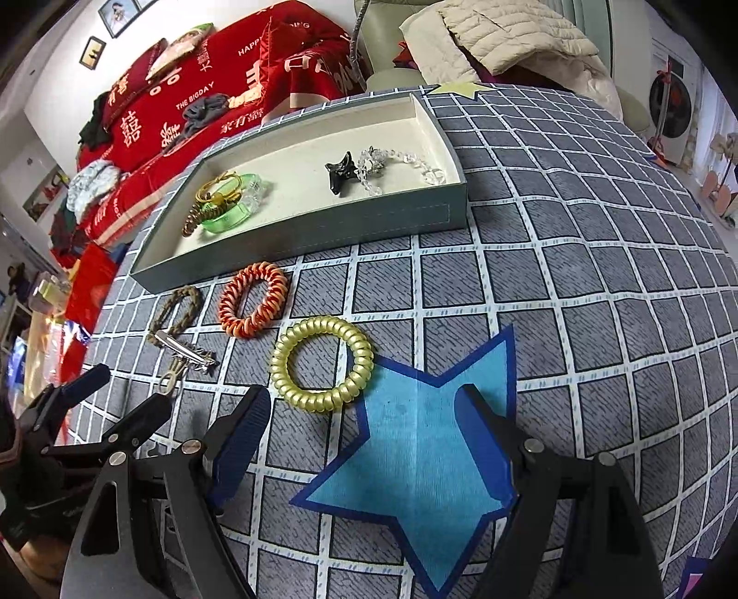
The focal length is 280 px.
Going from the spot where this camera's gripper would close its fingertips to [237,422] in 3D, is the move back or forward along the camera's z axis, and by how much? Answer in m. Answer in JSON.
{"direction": "back", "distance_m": 0.045}

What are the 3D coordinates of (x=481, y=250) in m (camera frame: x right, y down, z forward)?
(0.073, -0.039, 0.157)

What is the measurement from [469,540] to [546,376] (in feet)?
0.275

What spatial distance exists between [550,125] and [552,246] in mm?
218

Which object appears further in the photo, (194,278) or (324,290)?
(194,278)

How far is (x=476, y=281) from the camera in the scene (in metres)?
0.148

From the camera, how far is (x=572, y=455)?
3.56 inches

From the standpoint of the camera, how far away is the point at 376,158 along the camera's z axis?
0.217m

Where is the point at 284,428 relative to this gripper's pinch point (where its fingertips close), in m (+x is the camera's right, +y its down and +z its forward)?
(-0.041, 0.022, 0.005)

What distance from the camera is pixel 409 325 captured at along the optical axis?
14.6cm

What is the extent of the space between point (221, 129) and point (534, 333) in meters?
1.238

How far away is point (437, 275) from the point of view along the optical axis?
0.157 meters

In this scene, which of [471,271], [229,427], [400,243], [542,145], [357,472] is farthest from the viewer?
[542,145]

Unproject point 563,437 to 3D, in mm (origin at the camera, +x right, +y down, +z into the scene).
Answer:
(92, 56, 96)

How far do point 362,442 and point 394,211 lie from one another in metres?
0.127

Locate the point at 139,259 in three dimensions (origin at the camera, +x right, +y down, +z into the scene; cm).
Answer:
(-21.9, -5.5, 21.3)

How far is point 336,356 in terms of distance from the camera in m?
0.148

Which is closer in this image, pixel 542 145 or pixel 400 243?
pixel 400 243

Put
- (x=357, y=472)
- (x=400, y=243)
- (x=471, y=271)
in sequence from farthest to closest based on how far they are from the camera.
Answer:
(x=400, y=243) > (x=471, y=271) > (x=357, y=472)

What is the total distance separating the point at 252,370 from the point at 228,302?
0.054 m

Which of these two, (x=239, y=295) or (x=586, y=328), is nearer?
(x=586, y=328)

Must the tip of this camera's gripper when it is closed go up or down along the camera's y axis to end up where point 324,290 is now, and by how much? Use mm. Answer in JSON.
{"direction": "up", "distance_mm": 52}

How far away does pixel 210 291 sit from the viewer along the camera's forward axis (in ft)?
0.665

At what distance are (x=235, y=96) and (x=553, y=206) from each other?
157.2 centimetres

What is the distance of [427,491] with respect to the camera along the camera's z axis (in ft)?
0.339

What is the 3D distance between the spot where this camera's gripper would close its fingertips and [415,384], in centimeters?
2.5

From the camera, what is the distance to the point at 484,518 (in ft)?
0.295
